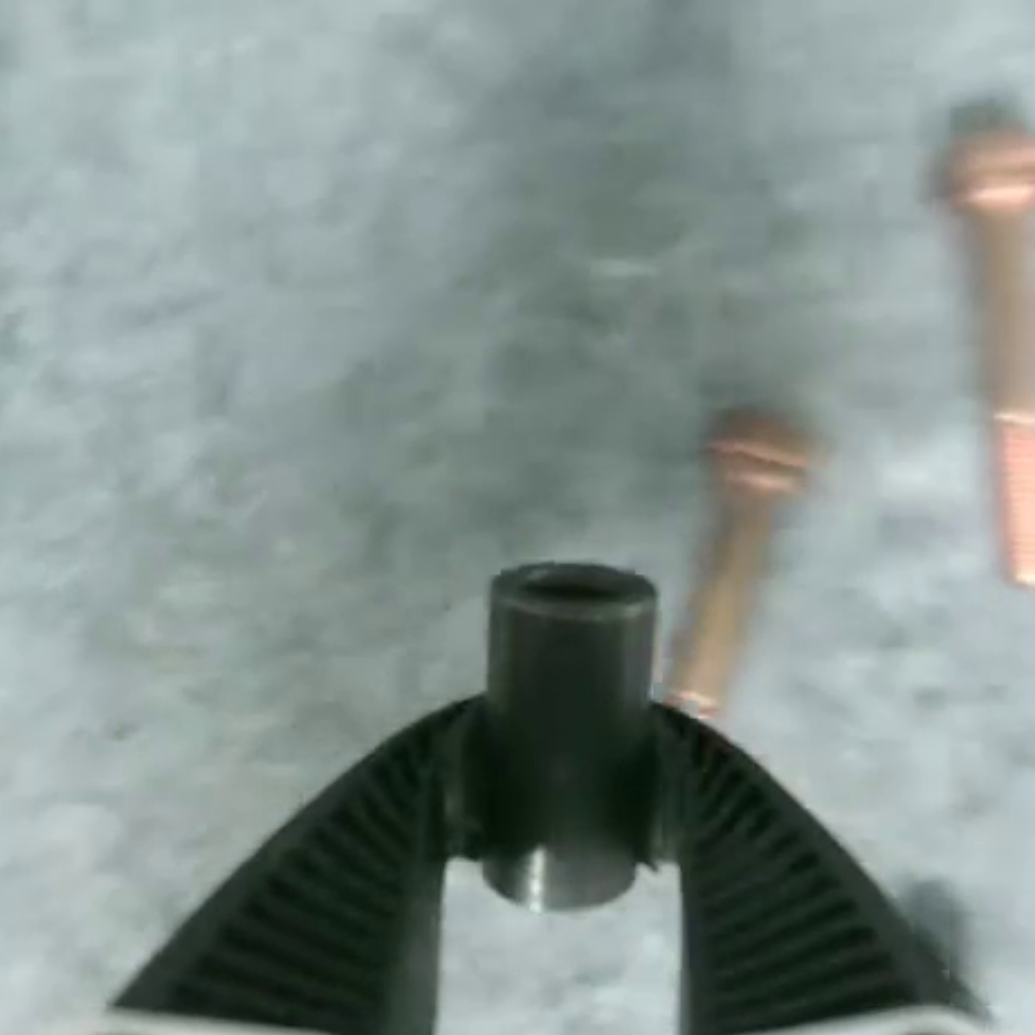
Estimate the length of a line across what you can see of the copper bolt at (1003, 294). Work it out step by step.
True size: about 6.9 cm
Edge pixels: (1003, 129), (1005, 564)
Size in pixels = sqrt((1005 - 1003)^2 + (564 - 129)^2) = 435 px
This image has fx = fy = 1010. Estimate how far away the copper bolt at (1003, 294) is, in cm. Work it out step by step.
Distance from the camera = focal length * true size / size in pixels = 1010 * 6.9 / 435 = 16.0 cm
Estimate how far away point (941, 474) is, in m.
0.163
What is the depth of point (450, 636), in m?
0.156
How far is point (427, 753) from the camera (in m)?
0.113
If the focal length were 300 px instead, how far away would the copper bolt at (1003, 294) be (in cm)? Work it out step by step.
Distance from the camera = focal length * true size / size in pixels = 300 * 6.9 / 435 = 4.8 cm
